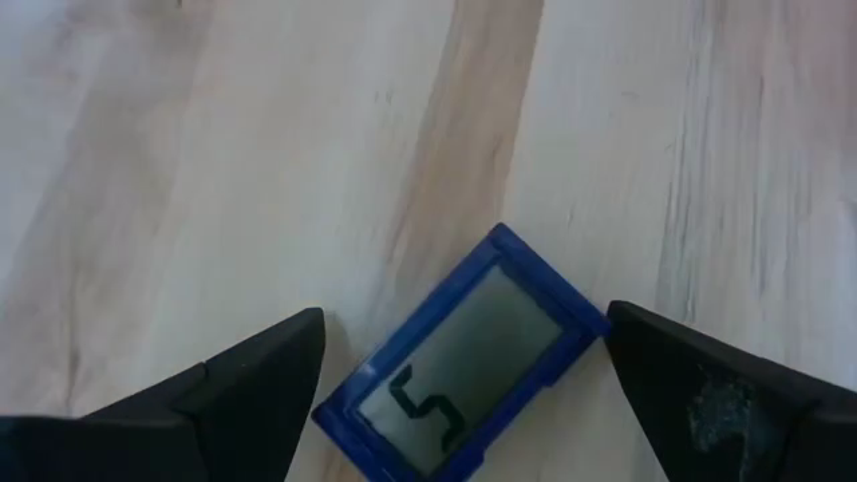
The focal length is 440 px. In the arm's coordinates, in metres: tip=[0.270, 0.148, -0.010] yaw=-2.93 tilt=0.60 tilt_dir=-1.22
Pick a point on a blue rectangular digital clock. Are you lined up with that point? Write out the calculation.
Blue rectangular digital clock: pixel (504, 326)
Spot straight below the gripper: (471, 320)
Gap right in the picture ≈ 0.008 m
Gap up in the picture ≈ -0.002 m
Picture right, in the arm's axes = (cos(yaw), sin(yaw)) = (cos(-2.93), sin(-2.93)) = (-0.978, -0.210)
Picture up, in the arm's axes = (-sin(yaw), cos(yaw)) = (0.210, -0.978)
Move = gap right × picture right + gap up × picture up = 0.008 × (-0.978, -0.210) + (-0.002) × (0.210, -0.978) = (-0.008, 0.000) m
New position = tip + move = (0.270, 0.148) + (-0.008, 0.000) = (0.262, 0.148) m
Distance to move = √((-0.008)² + 0.000²) = 0.008 m
Lined up (within 0.02 m)? 0.008 < 0.02, so yes
